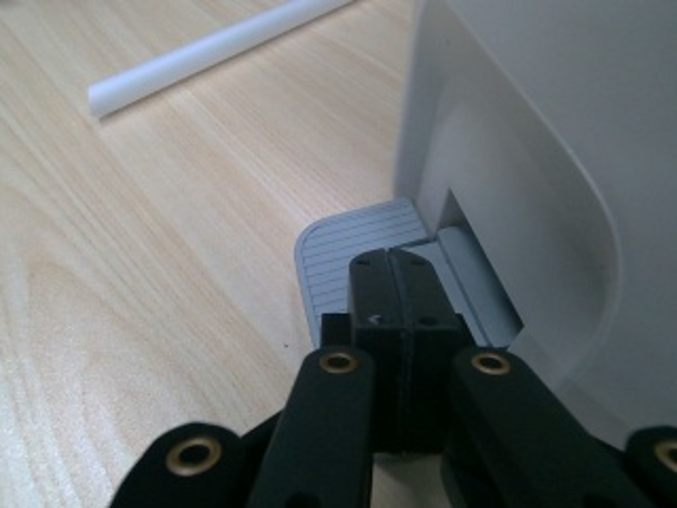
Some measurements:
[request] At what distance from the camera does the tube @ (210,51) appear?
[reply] 7.8 inches
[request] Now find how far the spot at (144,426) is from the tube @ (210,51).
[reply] 6.2 inches
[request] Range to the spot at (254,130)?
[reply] 6.9 inches
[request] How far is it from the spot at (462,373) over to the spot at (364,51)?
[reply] 7.4 inches
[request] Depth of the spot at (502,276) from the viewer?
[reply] 3.1 inches
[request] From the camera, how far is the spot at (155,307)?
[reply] 5.0 inches
